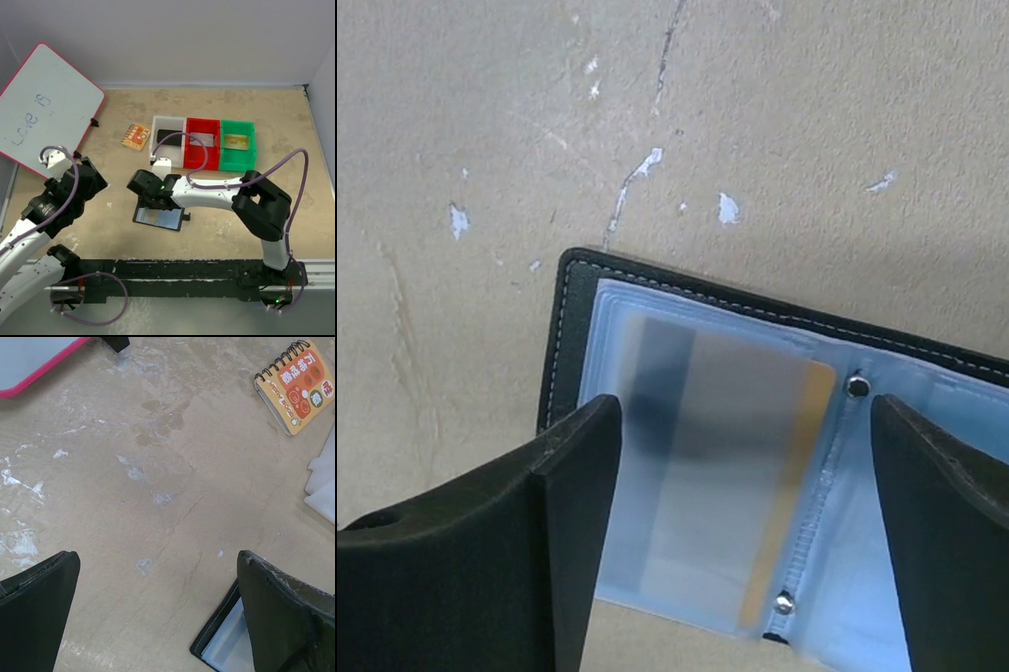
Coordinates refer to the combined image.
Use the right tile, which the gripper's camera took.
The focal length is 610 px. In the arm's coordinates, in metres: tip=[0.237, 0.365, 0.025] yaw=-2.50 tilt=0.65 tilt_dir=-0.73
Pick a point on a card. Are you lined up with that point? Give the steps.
Card: at (721, 470)
Spot straight below the gripper: (751, 394)
Offset right in the picture ≈ -0.009 m
Offset up in the picture ≈ -0.023 m
Picture right, in the arm's axes = (cos(yaw), sin(yaw)) = (cos(-2.50), sin(-2.50)) = (-0.801, -0.598)
Picture up, in the arm's axes = (-sin(yaw), cos(yaw)) = (0.598, -0.801)
Move = offset right · picture right + offset up · picture up = -0.009 · (-0.801, -0.598) + (-0.023) · (0.598, -0.801) = (-0.007, 0.024) m
Target = tip + move = (0.237, 0.365) + (-0.007, 0.024) = (0.230, 0.389) m
Length of the move = √((-0.007)² + 0.024²) = 0.025 m
Lined up (within 0.02 m)? 0.025 ≥ 0.02, so no
